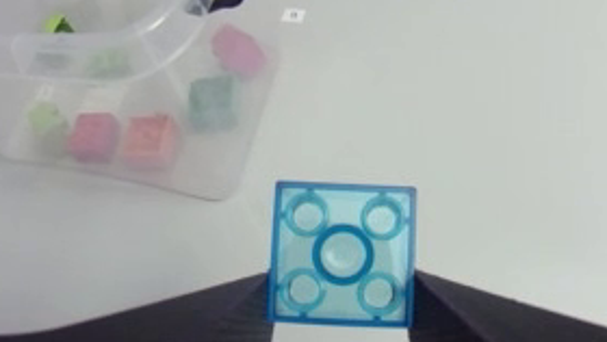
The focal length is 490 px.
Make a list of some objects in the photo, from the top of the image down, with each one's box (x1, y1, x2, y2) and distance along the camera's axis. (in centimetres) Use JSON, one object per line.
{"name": "green block", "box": [87, 50, 130, 78], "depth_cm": 15.7}
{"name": "green block", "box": [26, 102, 67, 136], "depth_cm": 25.7}
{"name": "pink block", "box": [67, 113, 119, 162], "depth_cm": 27.3}

